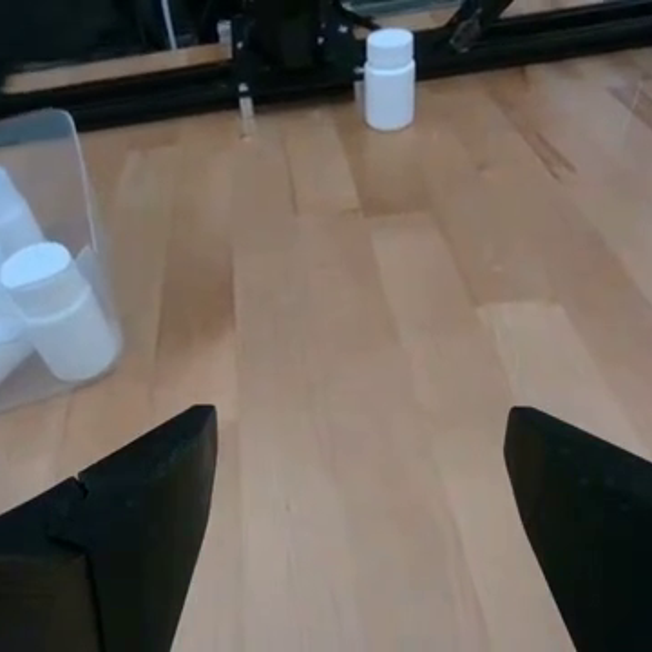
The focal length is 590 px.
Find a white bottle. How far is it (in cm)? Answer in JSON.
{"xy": [390, 69], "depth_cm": 45.5}
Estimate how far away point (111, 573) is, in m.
0.065
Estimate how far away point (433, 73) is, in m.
0.543
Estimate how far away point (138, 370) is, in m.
0.335
